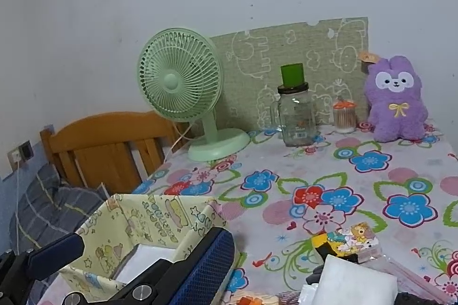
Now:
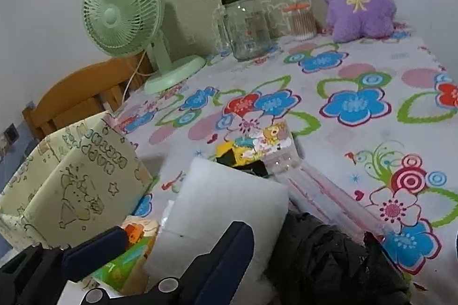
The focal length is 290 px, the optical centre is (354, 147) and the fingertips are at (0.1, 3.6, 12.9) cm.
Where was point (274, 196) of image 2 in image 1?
[390, 283]
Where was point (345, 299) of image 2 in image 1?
out of view
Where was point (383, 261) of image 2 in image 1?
out of view
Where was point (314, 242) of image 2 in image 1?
out of view
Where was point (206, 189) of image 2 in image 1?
[345, 280]
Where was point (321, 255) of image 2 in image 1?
out of view
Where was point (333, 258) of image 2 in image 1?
out of view
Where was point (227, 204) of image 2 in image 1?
[364, 290]
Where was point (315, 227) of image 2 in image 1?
[423, 302]
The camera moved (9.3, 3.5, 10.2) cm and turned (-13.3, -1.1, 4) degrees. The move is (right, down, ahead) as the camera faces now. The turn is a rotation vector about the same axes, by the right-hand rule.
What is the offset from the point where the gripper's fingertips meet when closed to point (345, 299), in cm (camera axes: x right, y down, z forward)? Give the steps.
Match in image 1: out of view, so can't triangulate
Depth ≈ 12.0 cm
Right of the camera ≈ -0.4 cm
Down from the camera ≈ 7.0 cm
Offset = (right, down, depth) − fingertips = (-0.4, 7.0, 12.0) − (0.1, 3.6, 12.9) = (-0.5, 3.4, -0.9) cm
Between the fingers? no
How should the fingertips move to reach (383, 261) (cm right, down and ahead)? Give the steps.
Match in image 1: out of view, so can't triangulate
Depth ≈ 12.2 cm
Right of the camera ≈ 1.3 cm
Down from the camera ≈ 5.1 cm
Offset = (right, down, depth) − fingertips = (1.3, 5.1, 12.2) − (0.1, 3.6, 12.9) = (1.2, 1.5, -0.7) cm
Between the fingers? maybe
